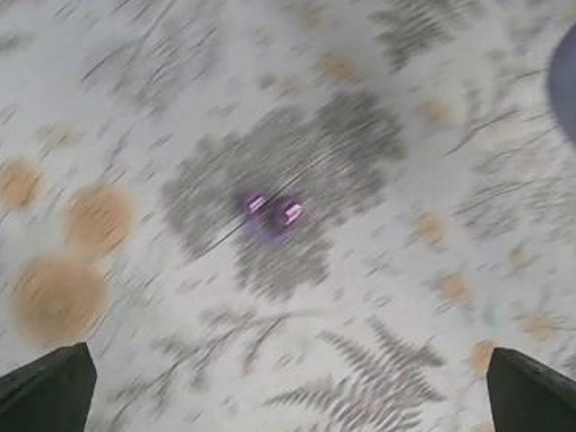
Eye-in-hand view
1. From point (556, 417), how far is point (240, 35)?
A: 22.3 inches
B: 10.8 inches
B
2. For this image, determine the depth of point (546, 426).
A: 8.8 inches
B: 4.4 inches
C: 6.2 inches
B
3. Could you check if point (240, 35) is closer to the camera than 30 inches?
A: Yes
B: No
A
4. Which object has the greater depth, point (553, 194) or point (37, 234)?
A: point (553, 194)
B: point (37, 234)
A
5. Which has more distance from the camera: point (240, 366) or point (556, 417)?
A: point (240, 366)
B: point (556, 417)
A
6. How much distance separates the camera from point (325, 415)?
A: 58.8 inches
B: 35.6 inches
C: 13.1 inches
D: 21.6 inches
C
